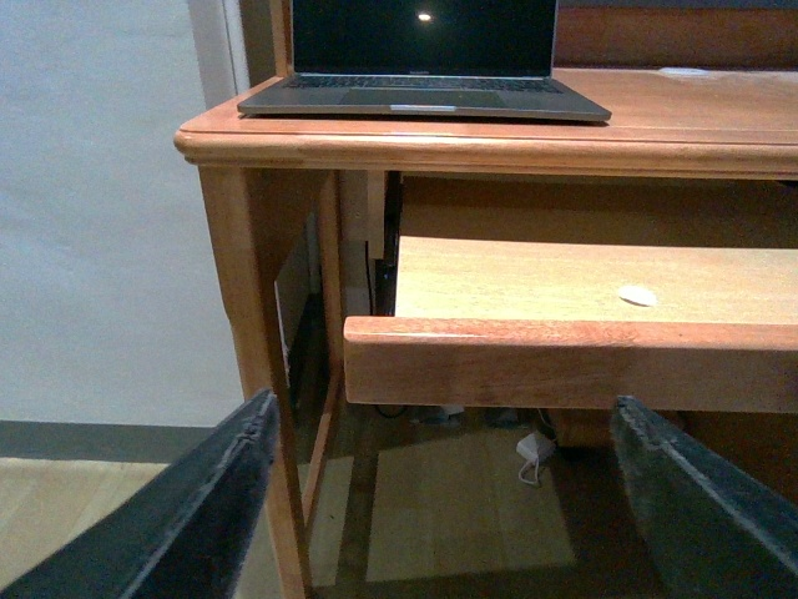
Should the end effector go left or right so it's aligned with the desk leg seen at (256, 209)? left
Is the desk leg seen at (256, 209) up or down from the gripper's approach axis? down
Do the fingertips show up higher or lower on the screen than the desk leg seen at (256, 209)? lower
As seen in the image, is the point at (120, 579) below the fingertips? yes
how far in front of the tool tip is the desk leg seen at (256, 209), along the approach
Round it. 33 centimetres
